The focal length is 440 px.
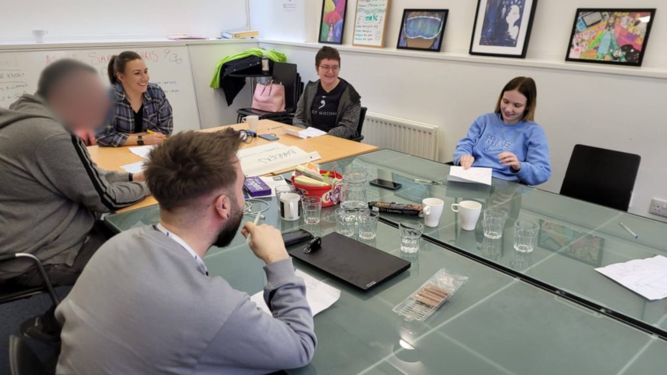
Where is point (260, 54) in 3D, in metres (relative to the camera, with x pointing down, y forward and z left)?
(-1.41, 4.63, 0.77)

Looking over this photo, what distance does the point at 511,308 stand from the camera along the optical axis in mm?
1124

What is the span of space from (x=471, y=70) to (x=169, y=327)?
295 cm

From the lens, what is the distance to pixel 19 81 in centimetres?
360

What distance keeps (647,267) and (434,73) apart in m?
2.44

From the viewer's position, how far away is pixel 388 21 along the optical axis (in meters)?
3.80

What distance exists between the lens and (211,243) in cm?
100

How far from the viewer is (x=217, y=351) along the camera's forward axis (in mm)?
810

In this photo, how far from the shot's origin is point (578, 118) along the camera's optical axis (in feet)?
8.91

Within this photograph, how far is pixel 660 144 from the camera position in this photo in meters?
2.43

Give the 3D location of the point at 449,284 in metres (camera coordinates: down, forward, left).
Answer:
(0.27, 1.21, -0.32)

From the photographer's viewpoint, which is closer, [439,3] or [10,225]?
[10,225]

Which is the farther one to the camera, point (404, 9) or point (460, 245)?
point (404, 9)

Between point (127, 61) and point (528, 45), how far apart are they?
8.06 ft

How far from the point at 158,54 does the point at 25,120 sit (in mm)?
3055

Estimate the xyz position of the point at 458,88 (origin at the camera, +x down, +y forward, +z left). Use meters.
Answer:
(-0.75, 3.31, -0.95)

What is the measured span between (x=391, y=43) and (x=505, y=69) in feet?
3.79

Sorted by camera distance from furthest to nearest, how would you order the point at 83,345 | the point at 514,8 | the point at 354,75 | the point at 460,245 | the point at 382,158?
the point at 354,75
the point at 514,8
the point at 382,158
the point at 460,245
the point at 83,345

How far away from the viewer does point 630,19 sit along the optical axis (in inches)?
96.3

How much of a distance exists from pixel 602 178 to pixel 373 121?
2172 millimetres

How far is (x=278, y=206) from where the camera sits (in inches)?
70.4

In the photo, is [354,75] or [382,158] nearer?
[382,158]

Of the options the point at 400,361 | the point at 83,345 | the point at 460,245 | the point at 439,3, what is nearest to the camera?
the point at 83,345
